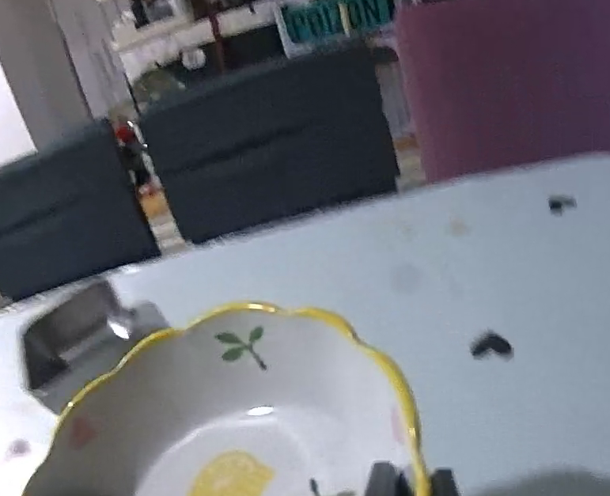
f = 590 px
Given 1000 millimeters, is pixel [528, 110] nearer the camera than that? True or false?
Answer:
false
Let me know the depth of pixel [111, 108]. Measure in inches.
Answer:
101.1 inches
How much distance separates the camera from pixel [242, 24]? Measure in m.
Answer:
2.038 meters
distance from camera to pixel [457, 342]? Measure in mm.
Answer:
413 millimeters
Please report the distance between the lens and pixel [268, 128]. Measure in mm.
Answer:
971 millimeters
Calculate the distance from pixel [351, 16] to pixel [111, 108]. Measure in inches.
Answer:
47.6 inches
